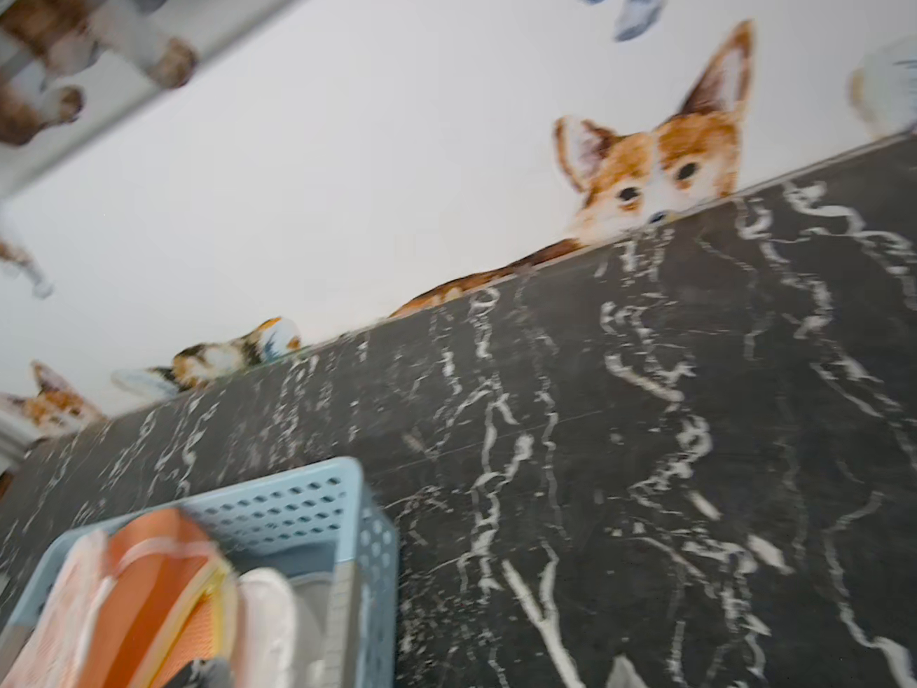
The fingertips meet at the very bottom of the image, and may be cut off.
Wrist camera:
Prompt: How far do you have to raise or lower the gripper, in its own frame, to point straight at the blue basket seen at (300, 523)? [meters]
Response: Shift 0.136 m down.

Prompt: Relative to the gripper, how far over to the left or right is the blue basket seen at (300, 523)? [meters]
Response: It comes to 0.090 m to the left.

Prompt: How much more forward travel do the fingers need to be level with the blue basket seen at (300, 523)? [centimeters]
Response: 21.6 cm forward.

